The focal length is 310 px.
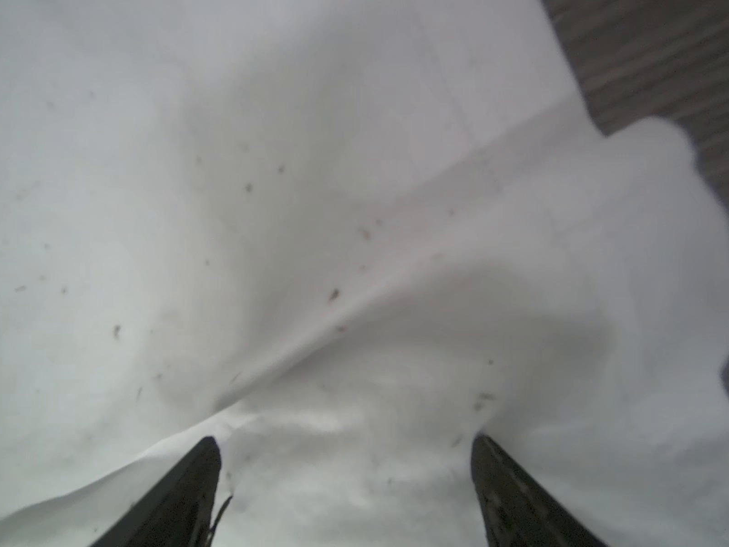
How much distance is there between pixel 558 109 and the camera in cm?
7.5

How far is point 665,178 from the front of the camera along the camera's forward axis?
7.6 centimetres

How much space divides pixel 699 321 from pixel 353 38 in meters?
0.111

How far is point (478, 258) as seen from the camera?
0.087m

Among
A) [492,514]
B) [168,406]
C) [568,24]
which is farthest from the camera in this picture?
[168,406]

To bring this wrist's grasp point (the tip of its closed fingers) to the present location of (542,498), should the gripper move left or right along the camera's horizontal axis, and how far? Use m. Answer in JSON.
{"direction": "right", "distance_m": 0.046}

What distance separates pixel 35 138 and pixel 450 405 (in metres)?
0.151

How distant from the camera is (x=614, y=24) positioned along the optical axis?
7.0cm

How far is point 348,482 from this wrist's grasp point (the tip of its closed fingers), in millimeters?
30

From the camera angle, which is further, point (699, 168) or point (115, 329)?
point (115, 329)

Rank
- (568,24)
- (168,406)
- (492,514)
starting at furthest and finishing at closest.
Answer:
(168,406) → (492,514) → (568,24)

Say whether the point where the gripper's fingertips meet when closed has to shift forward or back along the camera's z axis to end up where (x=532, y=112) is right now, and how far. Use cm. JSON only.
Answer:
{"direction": "back", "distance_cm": 1.8}

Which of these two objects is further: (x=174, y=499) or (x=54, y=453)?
(x=54, y=453)

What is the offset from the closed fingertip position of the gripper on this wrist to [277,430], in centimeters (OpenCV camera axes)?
(-2.7, 0.4, 1.9)

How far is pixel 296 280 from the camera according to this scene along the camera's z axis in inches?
3.73

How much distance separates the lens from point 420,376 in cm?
9.9

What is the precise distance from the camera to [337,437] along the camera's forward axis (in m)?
0.110

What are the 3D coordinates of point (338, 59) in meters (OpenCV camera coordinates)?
(-0.007, -0.050, 0.076)

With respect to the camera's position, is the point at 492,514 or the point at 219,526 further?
the point at 219,526

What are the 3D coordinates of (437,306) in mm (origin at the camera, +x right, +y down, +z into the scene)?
(21, 9, 92)

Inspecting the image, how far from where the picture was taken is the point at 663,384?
9.0 centimetres

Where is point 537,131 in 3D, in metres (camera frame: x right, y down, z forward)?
(0.042, -0.032, 0.076)

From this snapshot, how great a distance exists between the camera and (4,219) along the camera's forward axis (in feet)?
0.317

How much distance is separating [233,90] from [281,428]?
105 mm

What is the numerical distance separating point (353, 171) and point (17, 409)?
6.45 inches

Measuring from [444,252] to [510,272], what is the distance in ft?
0.062
